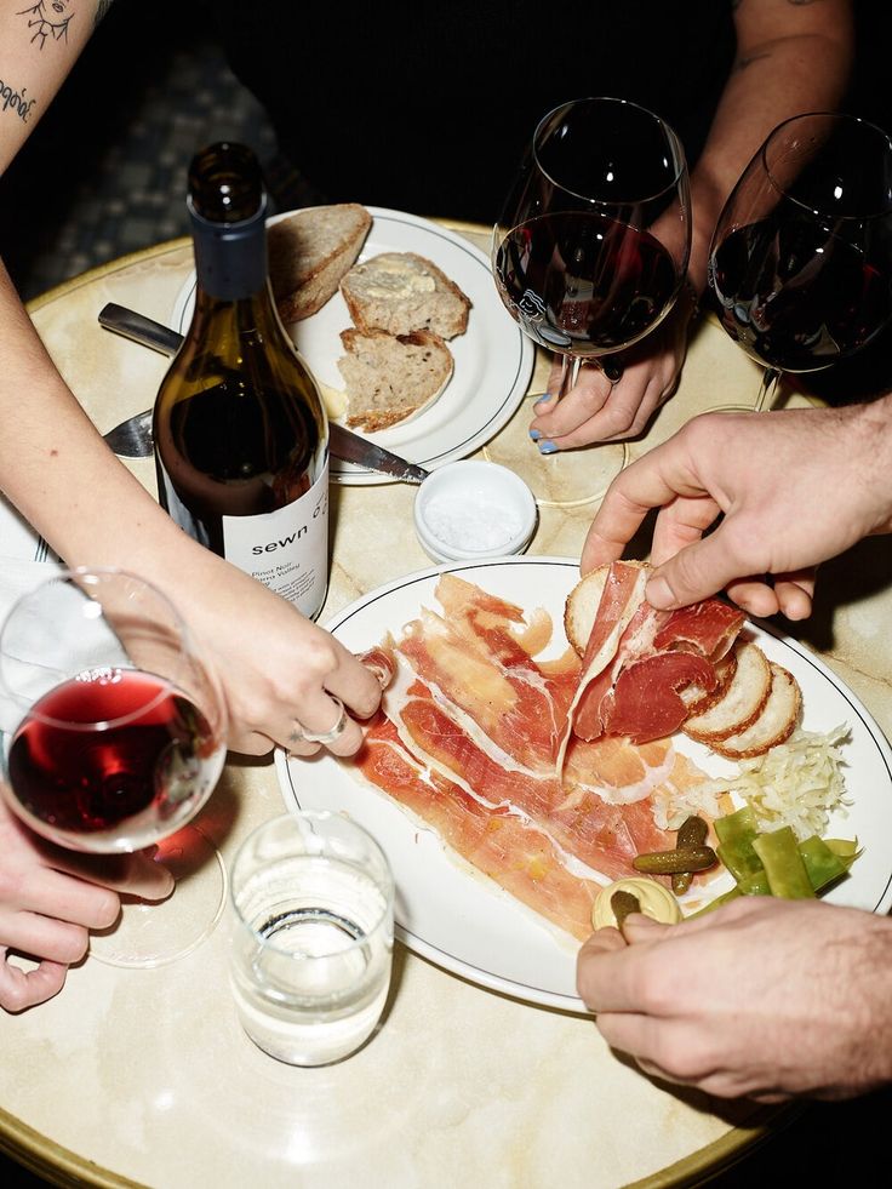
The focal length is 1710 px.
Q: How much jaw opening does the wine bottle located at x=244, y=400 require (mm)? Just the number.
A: 72
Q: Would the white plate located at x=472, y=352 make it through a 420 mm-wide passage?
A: Yes.
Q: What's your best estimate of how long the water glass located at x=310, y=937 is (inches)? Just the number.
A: 4.1
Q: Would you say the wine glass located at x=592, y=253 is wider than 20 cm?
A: No.
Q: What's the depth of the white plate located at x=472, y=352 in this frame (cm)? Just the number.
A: 94.2
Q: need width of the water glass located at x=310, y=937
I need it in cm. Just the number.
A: 6.5
